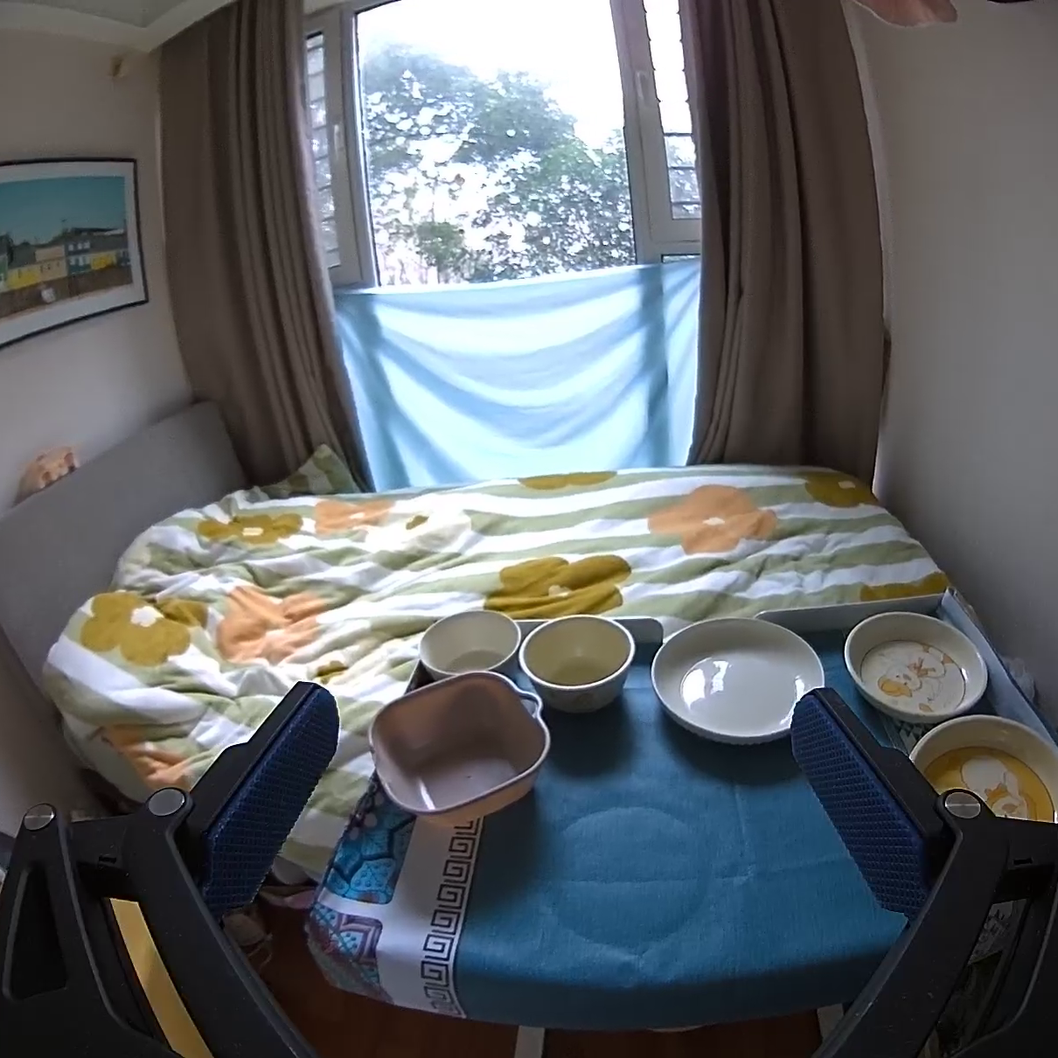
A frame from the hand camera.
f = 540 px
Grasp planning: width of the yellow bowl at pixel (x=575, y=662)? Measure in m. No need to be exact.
0.11 m.
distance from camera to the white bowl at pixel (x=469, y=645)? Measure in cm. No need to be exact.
60 cm.
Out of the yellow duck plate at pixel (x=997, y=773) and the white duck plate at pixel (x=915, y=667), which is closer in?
The yellow duck plate.
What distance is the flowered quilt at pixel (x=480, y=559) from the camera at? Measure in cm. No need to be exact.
116 cm.
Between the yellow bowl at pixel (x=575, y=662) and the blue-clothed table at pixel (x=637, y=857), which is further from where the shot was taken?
The yellow bowl.
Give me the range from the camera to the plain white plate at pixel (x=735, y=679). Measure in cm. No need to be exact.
54 cm.
